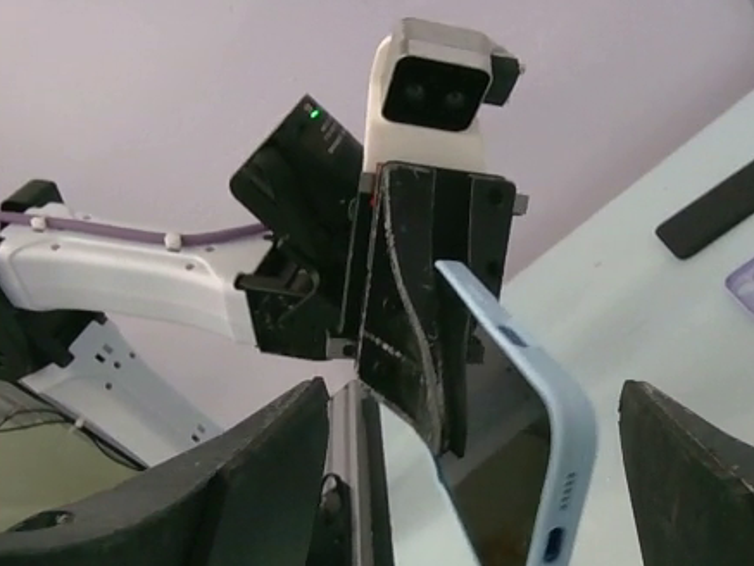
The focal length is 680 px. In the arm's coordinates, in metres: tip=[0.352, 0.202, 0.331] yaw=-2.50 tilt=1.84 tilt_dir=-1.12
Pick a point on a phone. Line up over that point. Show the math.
Phone: pixel (518, 484)
Going straight down, the gripper lands at: (549, 475)
Offset right in the image ≈ -0.013 m
Offset up in the image ≈ 0.011 m
Image right, in the arm's axes = (cos(yaw), sin(yaw)) = (cos(-2.50), sin(-2.50)) = (-0.801, -0.598)
Image up, in the arm's axes = (-sin(yaw), cos(yaw)) = (0.598, -0.801)
Move = offset right × image right + offset up × image up = -0.013 × (-0.801, -0.598) + 0.011 × (0.598, -0.801) = (0.017, -0.001) m
Target = tip + move = (0.352, 0.202) + (0.017, -0.001) = (0.369, 0.201) m
Length of the move = √(0.017² + (-0.001)²) = 0.017 m
Lined up before the move (within 0.02 m)? 0.017 < 0.02, so yes
